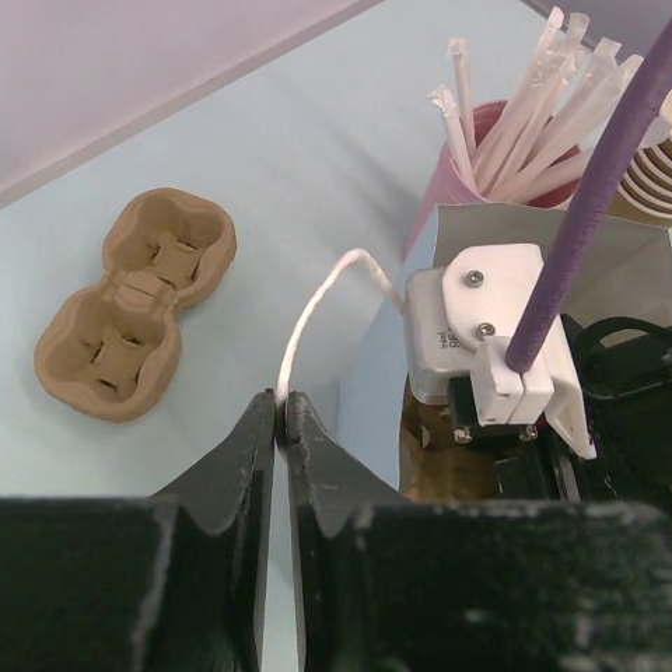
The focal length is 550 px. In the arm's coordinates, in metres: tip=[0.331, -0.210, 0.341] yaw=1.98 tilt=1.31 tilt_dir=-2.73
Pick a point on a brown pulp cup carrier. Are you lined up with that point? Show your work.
Brown pulp cup carrier: pixel (107, 356)
Spot straight below the gripper: (283, 529)
Offset right in the image: about -0.155 m
Offset up in the image: about 0.141 m
Image right, in the arm's axes = (cos(yaw), sin(yaw)) = (cos(1.98), sin(1.98)) = (-0.398, 0.917)
Image up, in the arm's axes = (-sin(yaw), cos(yaw)) = (-0.917, -0.398)
Move = offset right * image right + offset up * image up = -0.155 * (-0.398, 0.917) + 0.141 * (-0.917, -0.398) = (-0.068, -0.198) m
New position = tip + move = (0.331, -0.210) + (-0.068, -0.198) = (0.263, -0.408) m
Distance to move = sqrt((-0.068)^2 + (-0.198)^2) = 0.209 m
Lined up (within 0.02 m)? 0.209 >= 0.02, so no
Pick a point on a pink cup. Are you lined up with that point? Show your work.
Pink cup: pixel (445, 189)
Spot straight below the gripper: (283, 529)
Offset right in the image: about 0.126 m
Offset up in the image: about 0.234 m
Image right, in the arm's axes = (cos(yaw), sin(yaw)) = (cos(1.98), sin(1.98)) = (-0.398, 0.917)
Image up, in the arm's axes = (-sin(yaw), cos(yaw)) = (-0.917, -0.398)
Move = offset right * image right + offset up * image up = 0.126 * (-0.398, 0.917) + 0.234 * (-0.917, -0.398) = (-0.265, 0.022) m
New position = tip + move = (0.331, -0.210) + (-0.265, 0.022) = (0.066, -0.188) m
Distance to move = sqrt((-0.265)^2 + 0.022^2) = 0.266 m
Lined up (within 0.02 m)? 0.266 >= 0.02, so no
